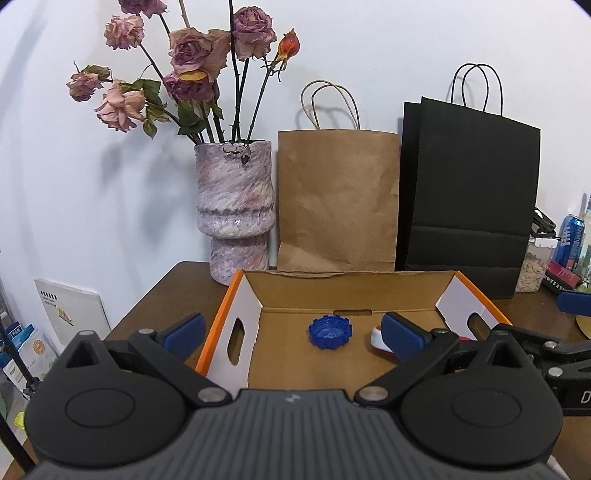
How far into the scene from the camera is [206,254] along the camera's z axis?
58.1cm

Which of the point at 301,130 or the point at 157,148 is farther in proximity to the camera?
the point at 157,148

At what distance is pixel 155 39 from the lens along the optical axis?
40.9 cm

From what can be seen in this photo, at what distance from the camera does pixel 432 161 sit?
0.362 meters

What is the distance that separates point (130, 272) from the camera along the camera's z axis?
629 millimetres

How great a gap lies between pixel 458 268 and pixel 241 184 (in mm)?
379

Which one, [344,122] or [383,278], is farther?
[344,122]

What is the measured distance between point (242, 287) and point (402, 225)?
28.0cm

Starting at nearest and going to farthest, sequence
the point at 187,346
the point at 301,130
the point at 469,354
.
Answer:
the point at 469,354, the point at 187,346, the point at 301,130

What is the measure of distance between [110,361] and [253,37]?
335 millimetres

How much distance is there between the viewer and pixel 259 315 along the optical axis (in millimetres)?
383

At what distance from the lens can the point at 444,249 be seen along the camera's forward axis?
1.315 ft

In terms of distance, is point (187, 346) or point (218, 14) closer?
point (187, 346)

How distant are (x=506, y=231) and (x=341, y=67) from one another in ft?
1.353

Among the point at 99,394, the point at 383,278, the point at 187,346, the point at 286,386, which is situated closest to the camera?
the point at 99,394

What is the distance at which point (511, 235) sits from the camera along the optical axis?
0.373 m

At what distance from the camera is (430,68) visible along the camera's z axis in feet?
1.285

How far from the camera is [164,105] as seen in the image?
390 millimetres

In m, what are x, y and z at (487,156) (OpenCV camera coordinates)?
(0.309, -0.143, 0.344)

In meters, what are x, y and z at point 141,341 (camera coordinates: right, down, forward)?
(-0.053, 0.034, 0.082)

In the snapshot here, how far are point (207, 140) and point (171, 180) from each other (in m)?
0.162

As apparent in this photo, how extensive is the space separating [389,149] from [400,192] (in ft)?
0.257

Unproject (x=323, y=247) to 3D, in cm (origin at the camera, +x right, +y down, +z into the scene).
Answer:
(5.0, 0.2, 46.9)
